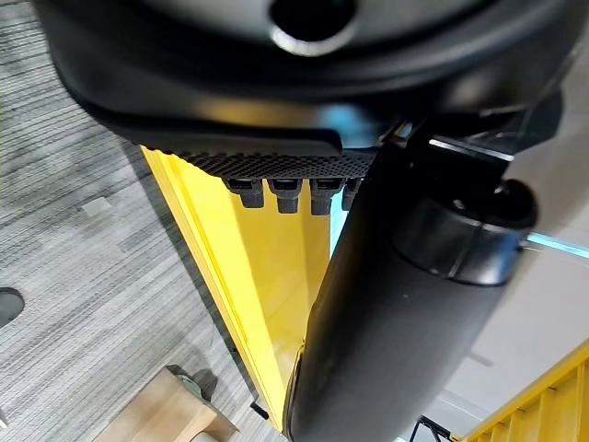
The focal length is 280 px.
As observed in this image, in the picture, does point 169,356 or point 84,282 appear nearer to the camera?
point 84,282

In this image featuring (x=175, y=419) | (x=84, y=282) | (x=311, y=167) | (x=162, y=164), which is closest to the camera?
(x=311, y=167)

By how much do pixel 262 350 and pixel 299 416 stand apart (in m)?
0.883

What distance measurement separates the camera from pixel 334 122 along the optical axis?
0.169ft

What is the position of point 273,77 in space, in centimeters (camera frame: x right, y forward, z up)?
(-0.6, 4.5, 2.5)

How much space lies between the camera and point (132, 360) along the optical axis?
72.1cm

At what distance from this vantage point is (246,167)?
86 millimetres

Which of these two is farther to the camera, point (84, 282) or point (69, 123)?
point (84, 282)

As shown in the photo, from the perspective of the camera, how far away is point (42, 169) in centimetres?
46.9

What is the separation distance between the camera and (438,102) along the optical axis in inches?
1.83

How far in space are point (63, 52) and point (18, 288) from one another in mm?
667

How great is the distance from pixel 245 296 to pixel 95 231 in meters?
0.346

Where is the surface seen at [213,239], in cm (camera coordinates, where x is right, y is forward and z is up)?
(-18.9, 55.2, -1.0)

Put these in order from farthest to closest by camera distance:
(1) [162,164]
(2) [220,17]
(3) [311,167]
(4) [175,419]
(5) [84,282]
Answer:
(4) [175,419] → (5) [84,282] → (1) [162,164] → (3) [311,167] → (2) [220,17]

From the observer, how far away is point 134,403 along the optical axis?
0.752m

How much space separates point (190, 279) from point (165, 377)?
0.941 feet

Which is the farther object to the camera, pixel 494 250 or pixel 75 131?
pixel 75 131

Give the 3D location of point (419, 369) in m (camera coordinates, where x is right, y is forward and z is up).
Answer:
(0.024, 0.061, -0.029)

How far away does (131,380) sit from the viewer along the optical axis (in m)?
0.738

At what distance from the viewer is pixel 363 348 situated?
6.1 centimetres

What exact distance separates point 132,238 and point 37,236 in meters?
0.162

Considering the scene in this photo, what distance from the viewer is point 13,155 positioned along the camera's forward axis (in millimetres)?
433

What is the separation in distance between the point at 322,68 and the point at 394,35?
1.1 cm
